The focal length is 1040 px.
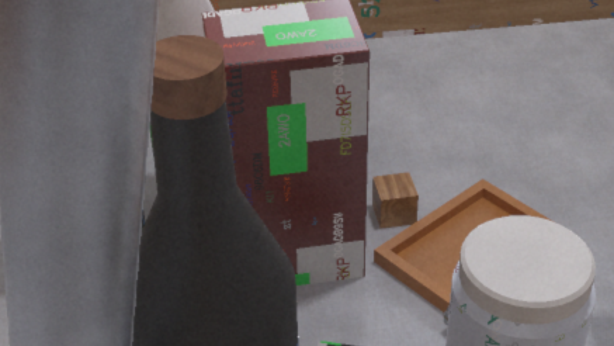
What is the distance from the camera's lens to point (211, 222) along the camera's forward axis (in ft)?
1.332

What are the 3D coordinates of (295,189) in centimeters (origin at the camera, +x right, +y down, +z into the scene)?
(-0.7, 1.0, 65.4)

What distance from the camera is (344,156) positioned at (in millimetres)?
644

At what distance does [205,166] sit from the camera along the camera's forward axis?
15.40 inches

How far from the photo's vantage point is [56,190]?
0.280 m

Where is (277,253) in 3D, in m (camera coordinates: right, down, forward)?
(-0.012, 0.034, 0.438)

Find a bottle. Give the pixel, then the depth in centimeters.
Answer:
(215, 328), 41.7 centimeters

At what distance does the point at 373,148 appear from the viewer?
0.825m

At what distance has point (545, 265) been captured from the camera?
1.639ft

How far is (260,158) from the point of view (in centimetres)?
63.4

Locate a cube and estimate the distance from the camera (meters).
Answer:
[395,200], 0.737 meters

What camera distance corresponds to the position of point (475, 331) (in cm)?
50.3
